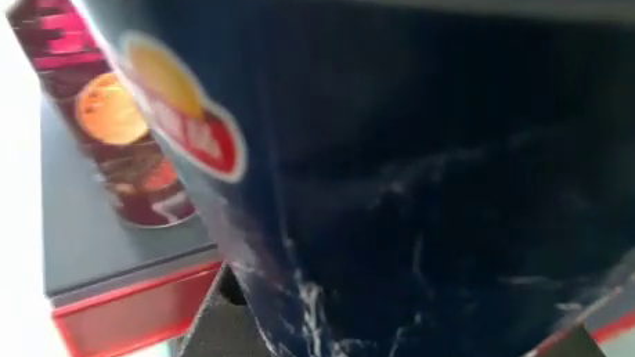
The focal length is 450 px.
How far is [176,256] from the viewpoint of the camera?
25.6cm

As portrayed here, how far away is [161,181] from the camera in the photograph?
23.7 centimetres

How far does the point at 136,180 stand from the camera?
0.763ft

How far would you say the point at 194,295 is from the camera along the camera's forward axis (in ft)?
0.86

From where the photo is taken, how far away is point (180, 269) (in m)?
0.25

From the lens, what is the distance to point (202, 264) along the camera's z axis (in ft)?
0.84

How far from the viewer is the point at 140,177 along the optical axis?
232mm

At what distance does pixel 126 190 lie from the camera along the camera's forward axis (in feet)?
0.77
